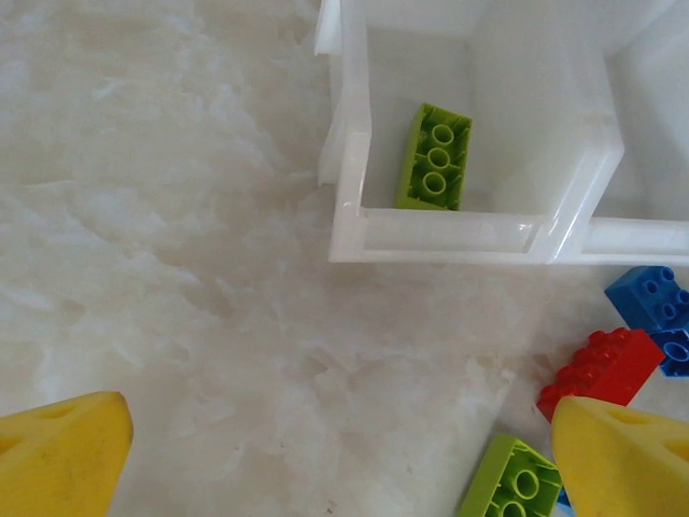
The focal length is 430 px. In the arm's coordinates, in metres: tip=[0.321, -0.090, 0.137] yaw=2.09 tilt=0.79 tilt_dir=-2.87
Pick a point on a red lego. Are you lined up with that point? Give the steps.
Red lego: pixel (610, 368)
Where the gripper would land if lowered vertically: (278, 403)
Error right in the picture ≈ 0.167 m
Error up in the picture ≈ 0.018 m
Picture right, in the arm's axes = (cos(yaw), sin(yaw)) = (cos(2.09), sin(2.09)) = (-0.496, 0.868)
Picture up, in the arm's axes = (-sin(yaw), cos(yaw)) = (-0.868, -0.496)
Move = error right * picture right + error up * picture up = 0.167 * (-0.496, 0.868) + 0.018 * (-0.868, -0.496) = (-0.098, 0.136) m
New position = tip + move = (0.321, -0.090) + (-0.098, 0.136) = (0.223, 0.046) m
Length of the move = sqrt((-0.098)^2 + 0.136^2) = 0.168 m
Lined up (within 0.02 m)? 0.168 >= 0.02, so no
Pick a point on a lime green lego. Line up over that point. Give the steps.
Lime green lego: pixel (432, 178)
Where the gripper would land if lowered vertically: (278, 403)
Error right in the picture ≈ 0.077 m
Error up in the picture ≈ 0.122 m
Picture right, in the arm's axes = (cos(yaw), sin(yaw)) = (cos(2.09), sin(2.09)) = (-0.496, 0.868)
Picture up, in the arm's axes = (-sin(yaw), cos(yaw)) = (-0.868, -0.496)
Move = error right * picture right + error up * picture up = 0.077 * (-0.496, 0.868) + 0.122 * (-0.868, -0.496) = (-0.144, 0.006) m
New position = tip + move = (0.321, -0.090) + (-0.144, 0.006) = (0.177, -0.084) m
Length of the move = sqrt((-0.144)^2 + 0.006^2) = 0.144 m
Lined up before the move (within 0.02 m)? 0.144 >= 0.02, so no
